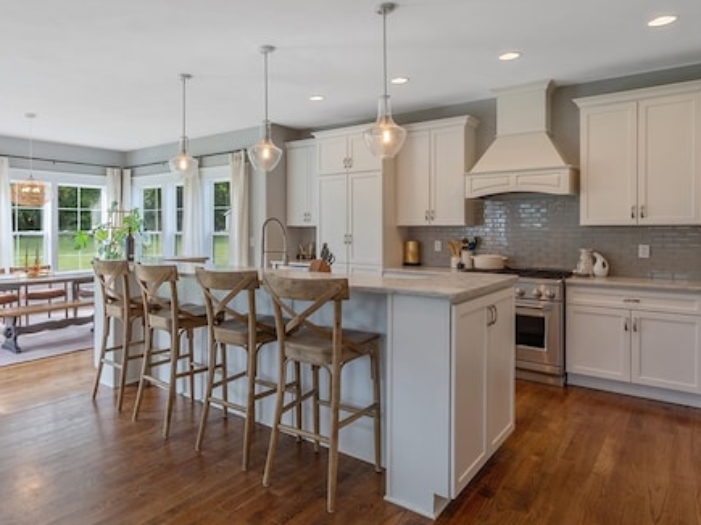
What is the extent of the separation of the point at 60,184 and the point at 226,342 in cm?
604

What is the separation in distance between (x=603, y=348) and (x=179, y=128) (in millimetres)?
5253

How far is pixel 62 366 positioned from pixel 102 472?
7.53 ft

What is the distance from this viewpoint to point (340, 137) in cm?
545

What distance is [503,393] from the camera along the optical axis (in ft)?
9.79

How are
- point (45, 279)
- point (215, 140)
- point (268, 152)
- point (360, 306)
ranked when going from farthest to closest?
point (215, 140)
point (45, 279)
point (268, 152)
point (360, 306)

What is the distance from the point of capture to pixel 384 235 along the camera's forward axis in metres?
5.23

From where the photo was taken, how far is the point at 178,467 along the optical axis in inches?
104

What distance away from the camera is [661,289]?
3895 mm

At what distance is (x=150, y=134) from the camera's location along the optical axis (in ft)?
21.3

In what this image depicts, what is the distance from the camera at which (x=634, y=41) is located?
3.60 metres

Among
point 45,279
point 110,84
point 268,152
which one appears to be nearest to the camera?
point 268,152

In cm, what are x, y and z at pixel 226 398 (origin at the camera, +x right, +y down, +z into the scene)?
(-85, 92, 327)

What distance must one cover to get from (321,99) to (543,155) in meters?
2.13

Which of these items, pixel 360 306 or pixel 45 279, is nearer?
pixel 360 306

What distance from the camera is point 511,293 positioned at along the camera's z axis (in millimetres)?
3015

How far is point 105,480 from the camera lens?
97.0 inches

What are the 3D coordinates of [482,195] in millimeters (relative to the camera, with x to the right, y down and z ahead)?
(1227, -646, 4797)

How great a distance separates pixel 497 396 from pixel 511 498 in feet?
1.66

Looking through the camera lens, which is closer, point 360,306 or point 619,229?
point 360,306

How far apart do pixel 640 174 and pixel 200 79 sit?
3.73 m

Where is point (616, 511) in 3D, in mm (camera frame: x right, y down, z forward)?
(1212, 1148, 2496)

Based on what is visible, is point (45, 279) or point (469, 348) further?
point (45, 279)
